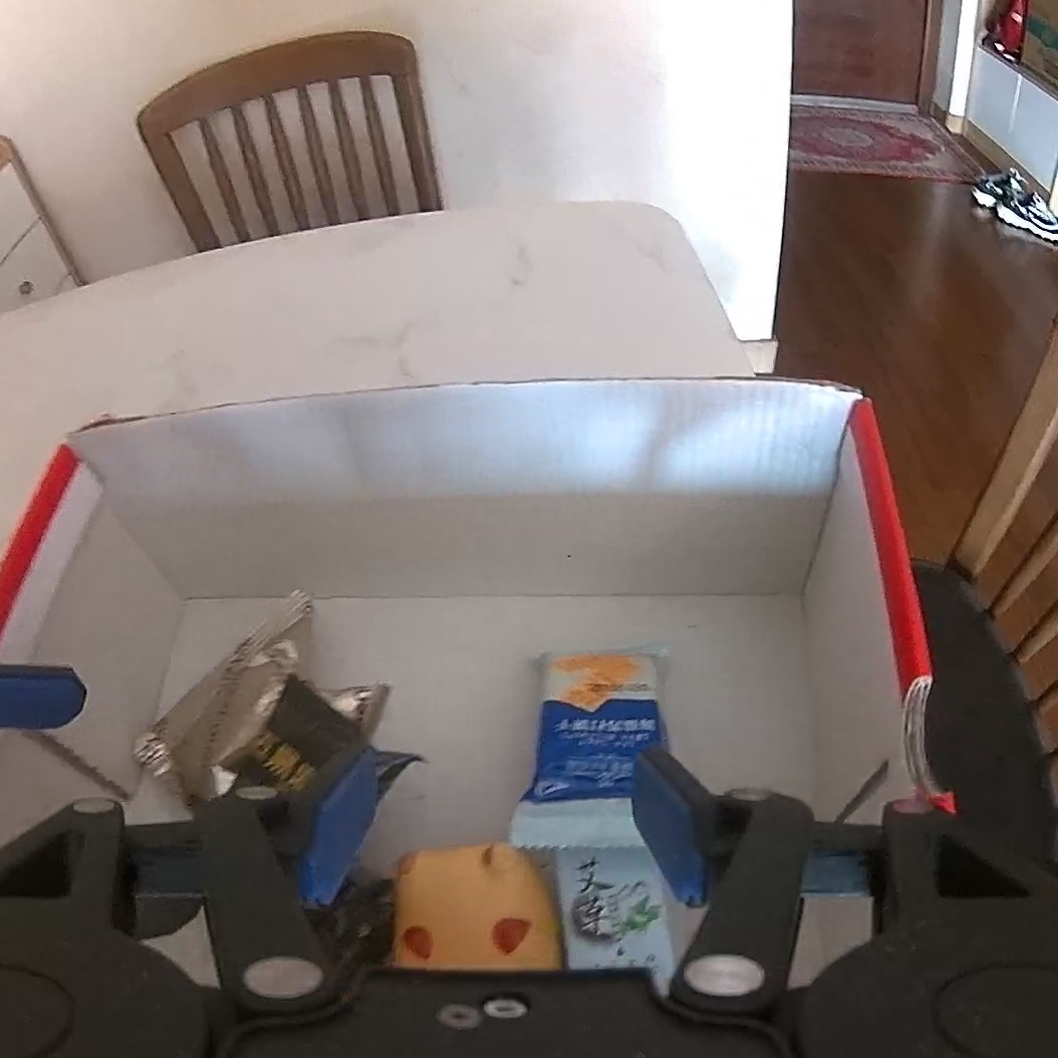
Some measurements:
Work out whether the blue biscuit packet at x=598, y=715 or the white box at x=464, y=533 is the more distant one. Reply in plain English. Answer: Checking the blue biscuit packet at x=598, y=715 against the white box at x=464, y=533, the farther from the camera turns out to be the white box.
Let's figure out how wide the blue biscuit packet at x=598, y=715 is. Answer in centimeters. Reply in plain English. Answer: The real-world width of the blue biscuit packet at x=598, y=715 is close to 3.9 cm.
